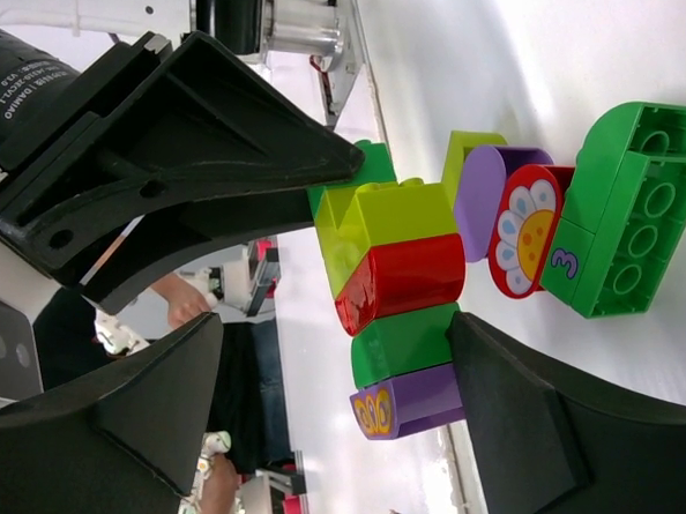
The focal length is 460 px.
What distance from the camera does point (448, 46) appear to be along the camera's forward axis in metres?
0.312

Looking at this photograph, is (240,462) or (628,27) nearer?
(628,27)

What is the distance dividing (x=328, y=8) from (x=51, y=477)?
51.4 cm

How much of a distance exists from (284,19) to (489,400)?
0.466 m

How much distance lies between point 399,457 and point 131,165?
34.9cm

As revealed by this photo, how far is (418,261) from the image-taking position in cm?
14.8

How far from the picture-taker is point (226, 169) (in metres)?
0.166

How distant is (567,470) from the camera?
7.6cm

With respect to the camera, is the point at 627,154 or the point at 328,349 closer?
the point at 627,154

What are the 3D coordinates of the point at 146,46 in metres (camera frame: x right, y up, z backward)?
(-0.075, 0.080, -0.172)

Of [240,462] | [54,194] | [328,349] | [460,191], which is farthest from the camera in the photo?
[240,462]

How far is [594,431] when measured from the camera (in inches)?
2.67

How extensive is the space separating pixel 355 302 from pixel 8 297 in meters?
0.133

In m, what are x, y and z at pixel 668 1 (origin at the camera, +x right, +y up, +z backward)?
(0.122, 0.096, -0.169)

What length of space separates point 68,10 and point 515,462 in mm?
499

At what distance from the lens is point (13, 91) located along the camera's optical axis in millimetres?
166

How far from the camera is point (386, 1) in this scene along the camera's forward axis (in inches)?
15.98

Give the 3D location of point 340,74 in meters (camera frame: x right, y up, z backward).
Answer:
(-0.003, 0.197, -0.492)

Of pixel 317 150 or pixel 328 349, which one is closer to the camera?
pixel 317 150

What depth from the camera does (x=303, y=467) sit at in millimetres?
774

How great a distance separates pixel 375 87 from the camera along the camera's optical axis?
0.435 m

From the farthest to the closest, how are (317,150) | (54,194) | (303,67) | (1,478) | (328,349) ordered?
(303,67), (328,349), (317,150), (54,194), (1,478)

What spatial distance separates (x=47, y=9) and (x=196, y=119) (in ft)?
1.149
